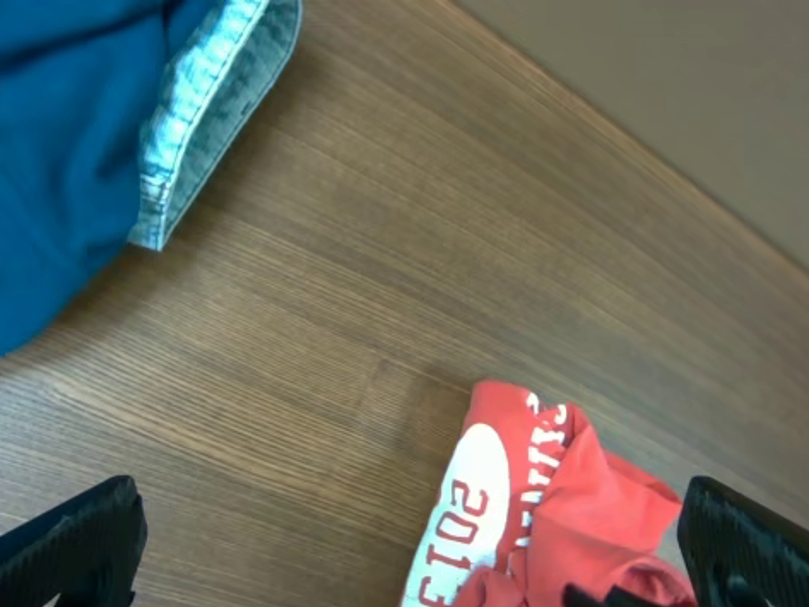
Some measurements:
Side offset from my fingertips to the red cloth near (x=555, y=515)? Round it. 8 cm right, roughly.
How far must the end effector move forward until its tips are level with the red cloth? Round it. 16 cm from the fingertips.
